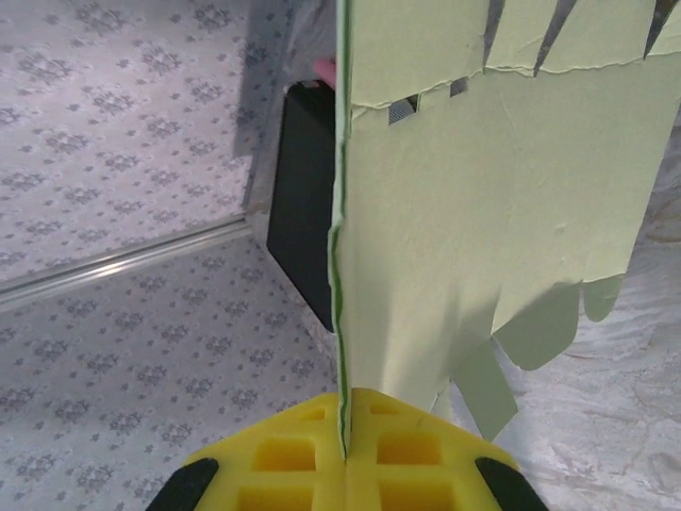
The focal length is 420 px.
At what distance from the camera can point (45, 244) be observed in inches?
27.70

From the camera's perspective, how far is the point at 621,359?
341mm

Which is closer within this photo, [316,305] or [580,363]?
[580,363]

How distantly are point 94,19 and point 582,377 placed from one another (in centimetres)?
62.5

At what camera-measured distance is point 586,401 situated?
1.249 ft

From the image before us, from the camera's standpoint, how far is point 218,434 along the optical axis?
0.737m

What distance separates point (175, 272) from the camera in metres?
0.871

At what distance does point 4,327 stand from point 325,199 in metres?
0.639

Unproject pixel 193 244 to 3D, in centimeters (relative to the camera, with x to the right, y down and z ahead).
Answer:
(-32.5, -2.6, 90.7)

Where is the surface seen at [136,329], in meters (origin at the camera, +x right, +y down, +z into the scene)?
(-0.392, 0.140, 0.790)

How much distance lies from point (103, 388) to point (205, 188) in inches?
15.88

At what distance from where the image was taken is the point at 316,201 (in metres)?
0.526

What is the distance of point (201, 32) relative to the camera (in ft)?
1.755

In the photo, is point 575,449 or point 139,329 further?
point 139,329

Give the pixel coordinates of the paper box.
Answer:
[468, 234]

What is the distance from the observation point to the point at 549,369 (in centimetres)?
40.3

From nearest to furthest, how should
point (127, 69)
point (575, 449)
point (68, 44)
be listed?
1. point (575, 449)
2. point (68, 44)
3. point (127, 69)

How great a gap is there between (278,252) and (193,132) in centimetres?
23.9
